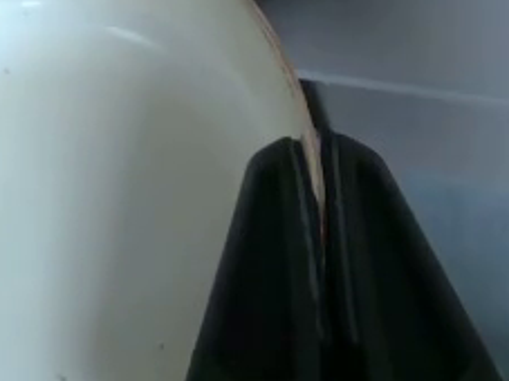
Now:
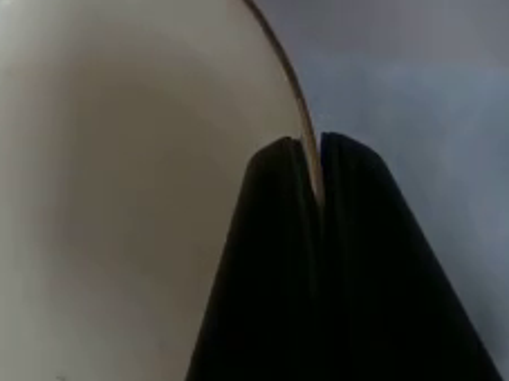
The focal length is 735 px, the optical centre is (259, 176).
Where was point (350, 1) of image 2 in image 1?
[447, 141]
